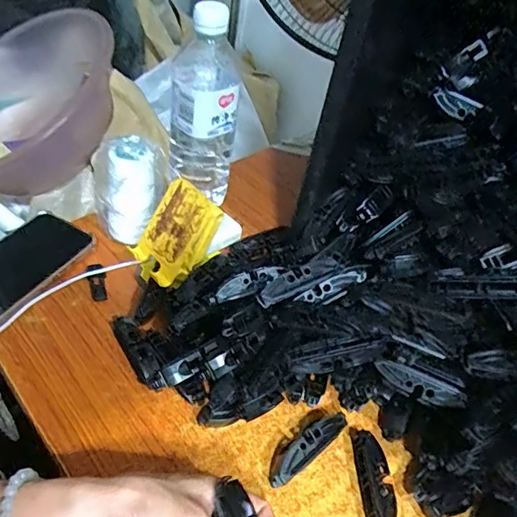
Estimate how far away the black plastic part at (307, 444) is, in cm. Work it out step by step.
Endpoints: (339, 412), (270, 484)
Real size ≈ 7.7 cm
Size in the image = √((339 − 270)² + (484 − 412)²) = 100 px
Focal length ≈ 480 px
Distance from the camera = focal length × real size / size in the image = 480 × 7.7 / 100 = 37.0 cm
